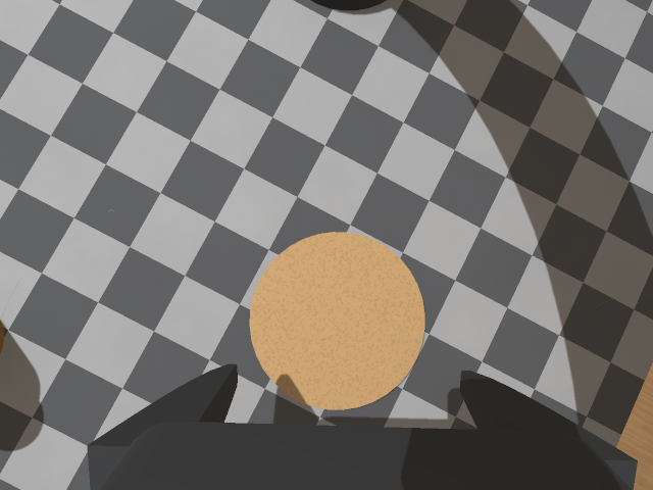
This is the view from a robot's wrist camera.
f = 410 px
### Could you check if the coaster at (337,321) is closer to the camera than 140 millimetres?
no

### From this vantage point, how far off is point (273,414)? In mm, please.
230

### Is the camera more than 400 millimetres away from point (167,289)?
no

### How far away from the viewer does point (299,130) sit? In mm, please.
242

### Point (595,34) is how far from the camera? In mm, please.
258

### Distance of point (24,327) from the lens? In mm, please.
226

